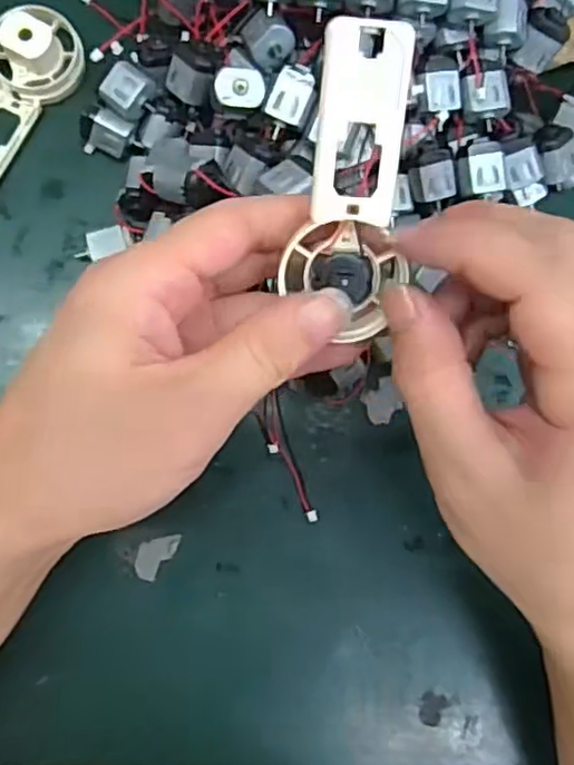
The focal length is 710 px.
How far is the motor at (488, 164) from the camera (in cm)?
29.5
